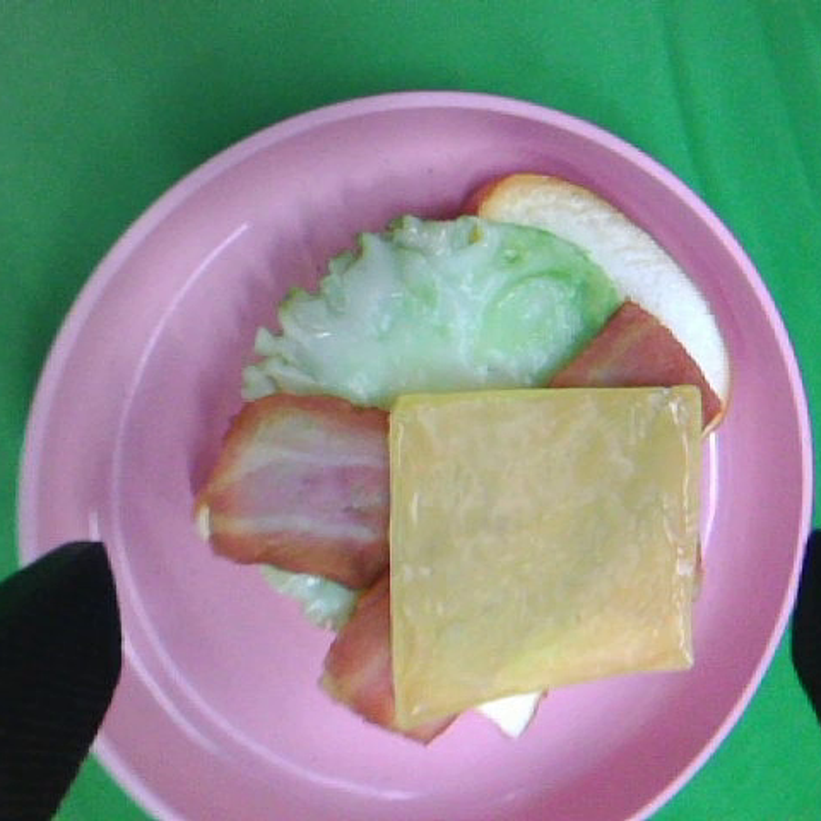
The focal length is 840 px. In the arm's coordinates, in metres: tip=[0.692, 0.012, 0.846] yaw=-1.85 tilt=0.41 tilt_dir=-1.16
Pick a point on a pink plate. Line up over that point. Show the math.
Pink plate: pixel (223, 727)
Where the gripper would land: (333, 462)
Error right in the image ≈ -0.025 m
Error up in the image ≈ -0.074 m
Image right, in the arm's axes = (cos(yaw), sin(yaw)) = (cos(-1.85), sin(-1.85)) = (-0.276, -0.961)
Image up, in the arm's axes = (-sin(yaw), cos(yaw)) = (0.961, -0.276)
Move = error right · image right + error up · image up = -0.025 · (-0.276, -0.961) + (-0.074) · (0.961, -0.276) = (-0.064, 0.044) m
New position = tip + move = (0.692, 0.012) + (-0.064, 0.044) = (0.628, 0.056) m
Distance to move = √((-0.064)² + 0.044²) = 0.078 m
Lined up to begin with (within 0.02 m)? 0.078 ≥ 0.02, so no
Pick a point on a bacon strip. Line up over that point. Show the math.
Bacon strip: pixel (354, 679)
Where the gripper would land: (333, 462)
Error right in the image ≈ 0.004 m
Error up in the image ≈ -0.053 m
Image right, in the arm's axes = (cos(yaw), sin(yaw)) = (cos(-1.85), sin(-1.85)) = (-0.276, -0.961)
Image up, in the arm's axes = (-sin(yaw), cos(yaw)) = (0.961, -0.276)
Move = error right · image right + error up · image up = 0.004 · (-0.276, -0.961) + (-0.053) · (0.961, -0.276) = (-0.052, 0.011) m
New position = tip + move = (0.692, 0.012) + (-0.052, 0.011) = (0.640, 0.023) m
Distance to move = √((-0.052)² + 0.011²) = 0.053 m
Lined up to begin with (within 0.02 m)? 0.053 ≥ 0.02, so no
